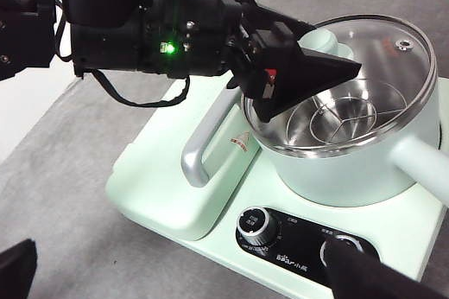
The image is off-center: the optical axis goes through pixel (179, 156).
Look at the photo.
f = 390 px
- Give the vector from the gripper fingertips to the lid in centimeters, in the camera frame with x right, y down, z forward.
= (15.7, -6.9, 22.7)
